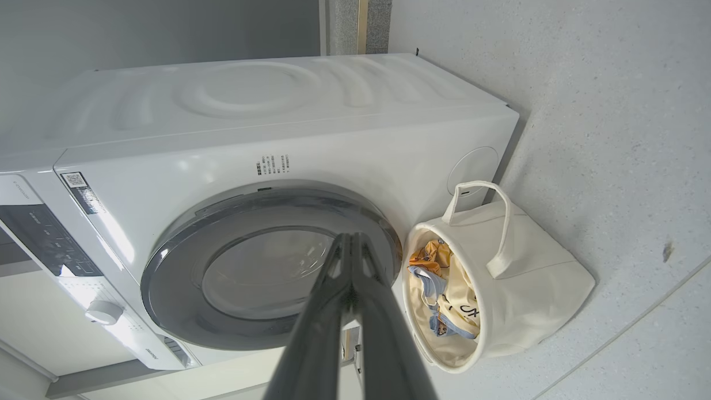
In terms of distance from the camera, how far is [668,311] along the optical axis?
0.351 m

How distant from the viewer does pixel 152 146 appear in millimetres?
366

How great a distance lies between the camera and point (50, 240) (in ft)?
1.277

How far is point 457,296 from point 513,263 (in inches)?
4.59

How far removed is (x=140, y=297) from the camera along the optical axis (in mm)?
507

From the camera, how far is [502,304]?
1.336 ft

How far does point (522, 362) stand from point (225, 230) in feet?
2.218

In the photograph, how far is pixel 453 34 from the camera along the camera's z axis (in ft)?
2.353

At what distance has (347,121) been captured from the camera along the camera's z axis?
17.86 inches

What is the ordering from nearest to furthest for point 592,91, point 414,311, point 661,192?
1. point 661,192
2. point 592,91
3. point 414,311

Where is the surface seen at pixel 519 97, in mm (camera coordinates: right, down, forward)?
(314, -197, 546)

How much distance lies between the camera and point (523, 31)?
51.6cm

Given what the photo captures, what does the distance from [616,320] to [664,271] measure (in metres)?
0.112

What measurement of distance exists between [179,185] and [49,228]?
190mm

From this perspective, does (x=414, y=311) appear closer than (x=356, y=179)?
No

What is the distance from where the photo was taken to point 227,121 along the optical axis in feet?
1.371

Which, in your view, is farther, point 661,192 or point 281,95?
point 281,95

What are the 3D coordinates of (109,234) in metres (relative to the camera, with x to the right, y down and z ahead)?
(-0.363, 0.051, 0.407)

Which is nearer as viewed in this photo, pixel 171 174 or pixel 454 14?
pixel 171 174

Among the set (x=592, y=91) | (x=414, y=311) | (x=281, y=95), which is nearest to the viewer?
(x=592, y=91)

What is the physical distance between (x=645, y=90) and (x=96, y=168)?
0.699 metres

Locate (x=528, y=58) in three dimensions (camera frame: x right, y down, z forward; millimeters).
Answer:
(314, -258, 513)

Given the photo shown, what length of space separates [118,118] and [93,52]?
0.690 m
